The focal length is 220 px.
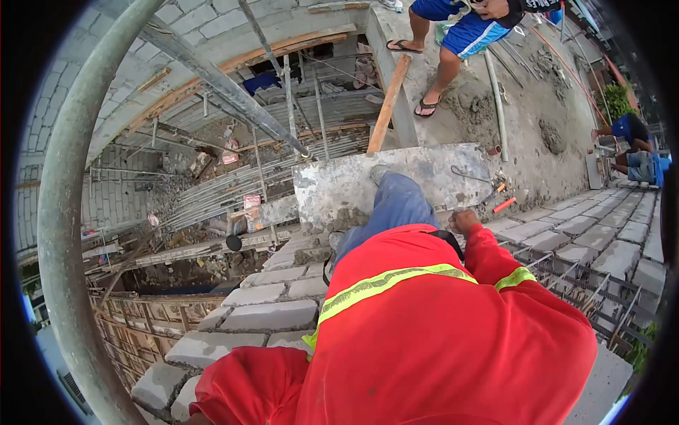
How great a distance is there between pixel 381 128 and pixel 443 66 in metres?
0.54

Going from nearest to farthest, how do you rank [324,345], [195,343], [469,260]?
[324,345]
[469,260]
[195,343]

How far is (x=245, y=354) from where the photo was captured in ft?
0.70

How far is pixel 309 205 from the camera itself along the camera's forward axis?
120.0cm

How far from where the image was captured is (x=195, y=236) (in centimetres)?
417.3

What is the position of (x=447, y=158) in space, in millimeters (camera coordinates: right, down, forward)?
(623, -363, 1195)

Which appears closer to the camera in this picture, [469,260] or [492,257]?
[492,257]

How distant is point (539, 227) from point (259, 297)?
61.87 inches

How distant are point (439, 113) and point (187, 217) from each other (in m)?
5.19

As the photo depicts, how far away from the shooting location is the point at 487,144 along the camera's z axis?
1220 mm

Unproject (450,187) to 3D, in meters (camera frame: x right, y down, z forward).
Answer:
(0.639, -0.185, 1.211)

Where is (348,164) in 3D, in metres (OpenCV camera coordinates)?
(0.016, -0.296, 1.190)

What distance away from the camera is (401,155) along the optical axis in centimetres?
118.9

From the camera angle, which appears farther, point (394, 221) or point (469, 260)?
point (394, 221)

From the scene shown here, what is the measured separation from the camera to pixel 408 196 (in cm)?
57.9

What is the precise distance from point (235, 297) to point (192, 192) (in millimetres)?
4553

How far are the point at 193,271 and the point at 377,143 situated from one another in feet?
18.73

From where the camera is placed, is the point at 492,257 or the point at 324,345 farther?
the point at 492,257

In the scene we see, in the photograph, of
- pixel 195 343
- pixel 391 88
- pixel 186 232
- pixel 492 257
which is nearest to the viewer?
pixel 492 257

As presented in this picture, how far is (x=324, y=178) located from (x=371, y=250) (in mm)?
846

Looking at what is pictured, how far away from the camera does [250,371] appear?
0.19 metres

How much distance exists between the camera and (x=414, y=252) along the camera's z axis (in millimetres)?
367

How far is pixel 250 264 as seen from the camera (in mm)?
5032
